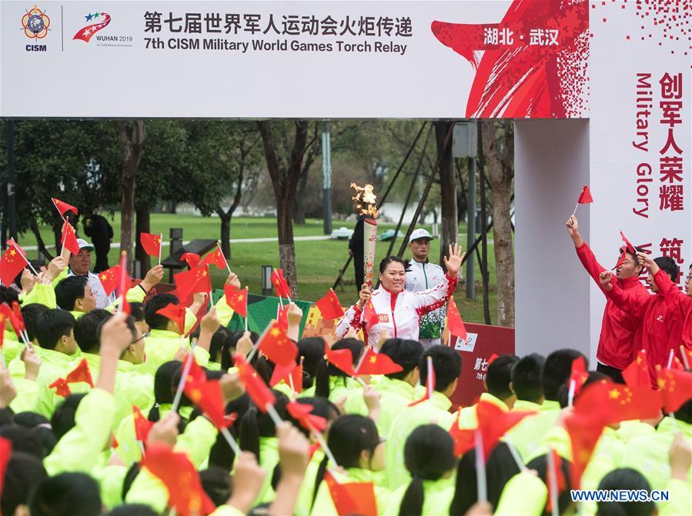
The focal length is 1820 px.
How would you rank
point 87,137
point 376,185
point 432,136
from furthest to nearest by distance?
point 376,185 > point 432,136 > point 87,137

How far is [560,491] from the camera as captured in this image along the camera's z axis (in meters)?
5.93

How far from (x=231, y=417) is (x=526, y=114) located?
799 centimetres

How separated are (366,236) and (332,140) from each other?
136ft

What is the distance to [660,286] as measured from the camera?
12.1 m

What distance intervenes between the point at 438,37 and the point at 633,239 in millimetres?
2276

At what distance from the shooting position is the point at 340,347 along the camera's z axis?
950 centimetres

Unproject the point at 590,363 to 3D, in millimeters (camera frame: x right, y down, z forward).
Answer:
(1986, 856, 14782)

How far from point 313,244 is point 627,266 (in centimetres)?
4681

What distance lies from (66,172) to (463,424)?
75.4 feet

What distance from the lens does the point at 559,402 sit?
7925 millimetres

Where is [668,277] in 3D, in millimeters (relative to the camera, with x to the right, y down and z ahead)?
(2156, 129, 12178)

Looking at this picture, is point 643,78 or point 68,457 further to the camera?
point 643,78

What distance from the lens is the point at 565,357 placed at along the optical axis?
8.02 meters

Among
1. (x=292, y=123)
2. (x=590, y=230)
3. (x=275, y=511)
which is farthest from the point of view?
(x=292, y=123)

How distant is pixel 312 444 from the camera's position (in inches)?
273

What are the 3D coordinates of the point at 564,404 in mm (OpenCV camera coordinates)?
(912, 613, 7602)

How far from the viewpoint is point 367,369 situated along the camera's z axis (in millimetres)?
8156

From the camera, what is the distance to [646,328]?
12.3 meters

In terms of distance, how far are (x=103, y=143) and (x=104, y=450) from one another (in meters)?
24.0

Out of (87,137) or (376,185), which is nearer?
(87,137)

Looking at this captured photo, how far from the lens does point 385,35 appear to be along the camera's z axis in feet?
45.5

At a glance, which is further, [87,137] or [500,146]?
[500,146]
